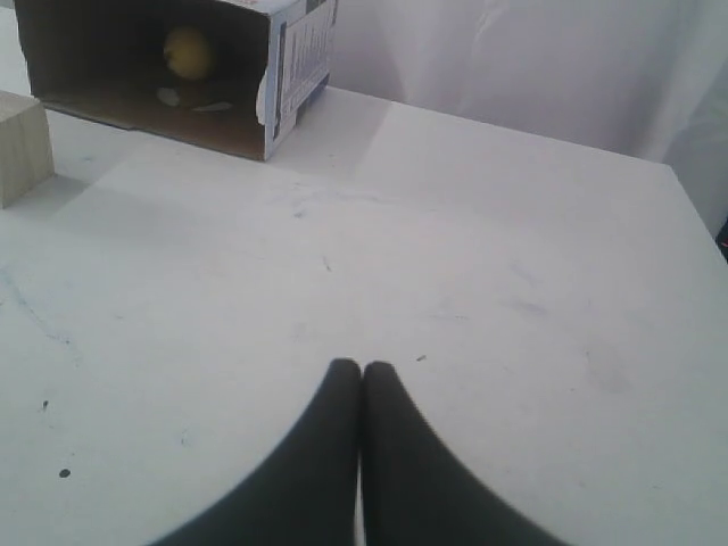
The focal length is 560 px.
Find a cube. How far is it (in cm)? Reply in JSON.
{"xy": [22, 146], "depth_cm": 41.9}
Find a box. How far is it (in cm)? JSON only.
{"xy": [299, 51], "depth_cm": 54.0}
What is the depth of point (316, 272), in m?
0.414
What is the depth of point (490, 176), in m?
0.583
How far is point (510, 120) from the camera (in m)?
0.757
